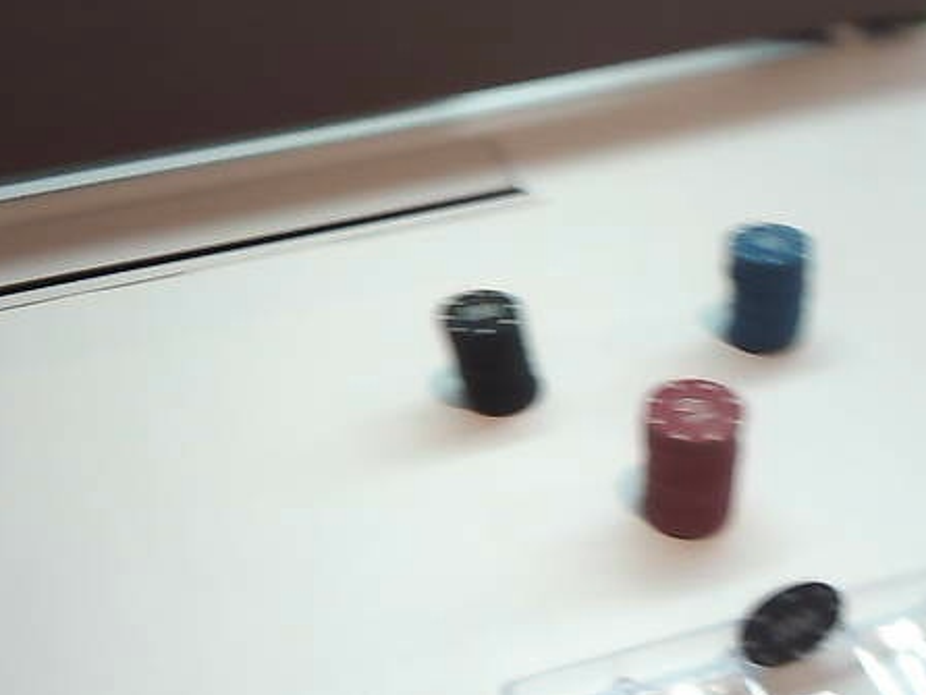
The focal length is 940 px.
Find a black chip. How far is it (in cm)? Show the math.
Position in the image: (785, 629)
Edge pixels: (741, 648), (839, 599)
Apparent size = sqrt((839 - 741)^2 + (648 - 599)^2) = 110 px
Physical size ≈ 3.7 cm
Distance = focal length * physical size / apparent size = 940 * 3.7 / 110 = 31.6 cm
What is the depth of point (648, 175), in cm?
63.4
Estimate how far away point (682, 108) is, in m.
0.712
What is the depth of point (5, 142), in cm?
65.3
